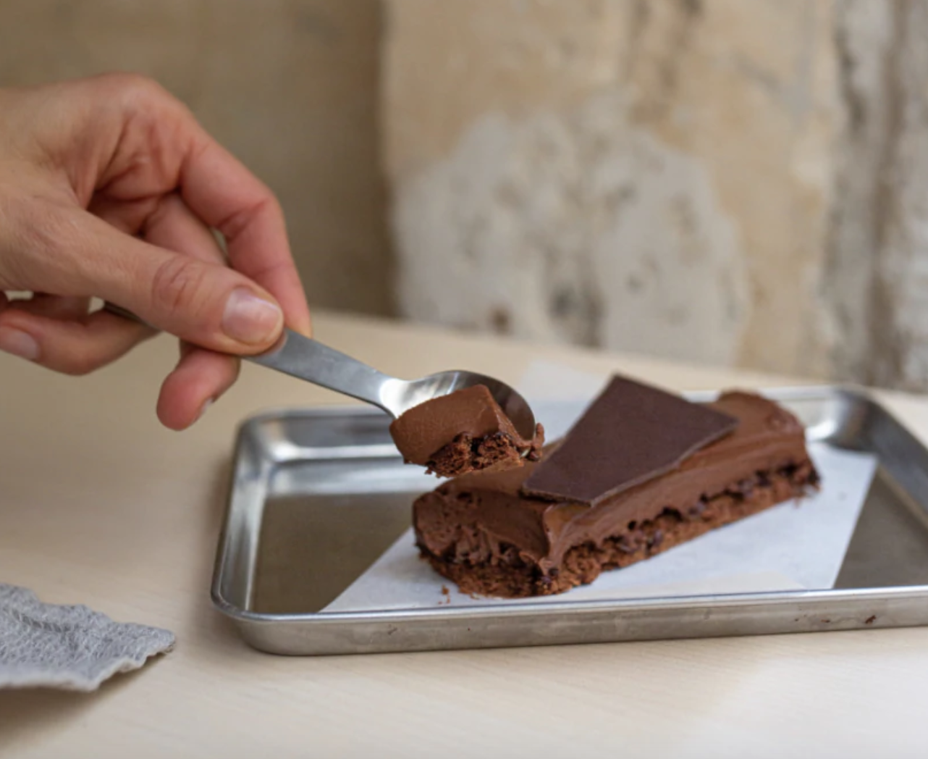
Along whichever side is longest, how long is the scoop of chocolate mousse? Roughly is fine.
4 cm
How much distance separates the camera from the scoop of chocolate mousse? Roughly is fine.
44 cm
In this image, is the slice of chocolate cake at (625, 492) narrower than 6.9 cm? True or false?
True
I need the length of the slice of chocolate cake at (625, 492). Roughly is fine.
11 cm
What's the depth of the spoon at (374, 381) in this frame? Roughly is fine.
46 cm
